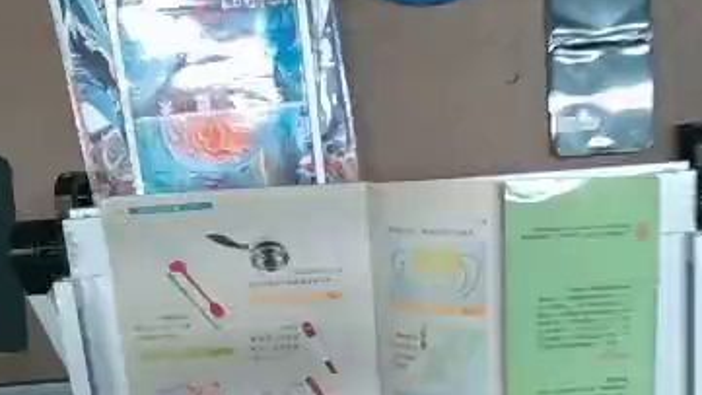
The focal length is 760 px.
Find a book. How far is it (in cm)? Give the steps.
Position in the image: (362, 360)
Endpoints: (127, 375), (652, 375)
Apparent size = 652 - 127 = 525 px
Actual size ≈ 32.9 cm
Depth = focal length * actual size / apparent size = 760 * 32.9 / 525 = 47.6 cm
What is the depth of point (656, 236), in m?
0.42
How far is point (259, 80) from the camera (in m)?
0.56
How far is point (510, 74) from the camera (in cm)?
56.7
